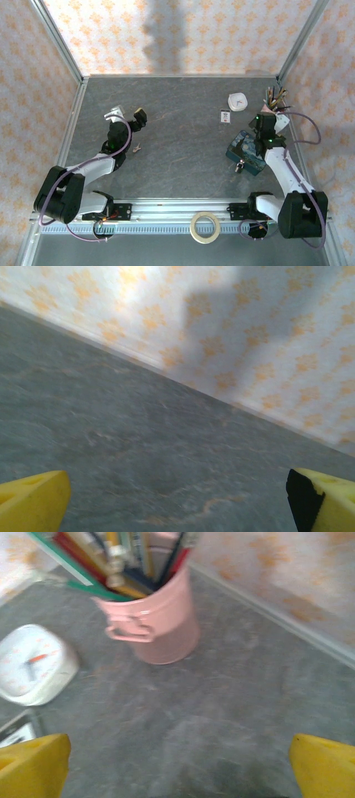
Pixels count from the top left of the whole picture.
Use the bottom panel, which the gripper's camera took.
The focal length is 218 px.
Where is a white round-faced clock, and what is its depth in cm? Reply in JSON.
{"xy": [33, 665], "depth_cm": 26.8}
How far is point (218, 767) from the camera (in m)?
0.211
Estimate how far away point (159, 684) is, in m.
0.262
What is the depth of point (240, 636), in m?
0.271
